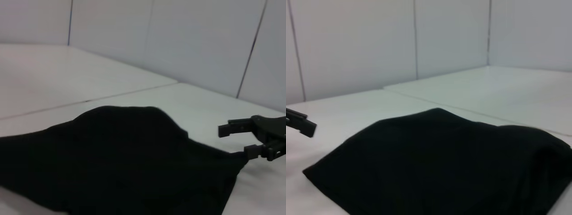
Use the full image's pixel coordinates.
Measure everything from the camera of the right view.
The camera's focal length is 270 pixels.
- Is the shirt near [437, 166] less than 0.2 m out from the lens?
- no
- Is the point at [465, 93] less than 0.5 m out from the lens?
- no
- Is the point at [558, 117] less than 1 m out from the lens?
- yes
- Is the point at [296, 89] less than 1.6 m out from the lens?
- yes
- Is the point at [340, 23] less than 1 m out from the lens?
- yes
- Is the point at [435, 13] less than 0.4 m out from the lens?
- no
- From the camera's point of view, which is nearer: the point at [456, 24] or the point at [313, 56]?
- the point at [313, 56]
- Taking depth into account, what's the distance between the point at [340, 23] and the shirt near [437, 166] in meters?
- 0.573 m
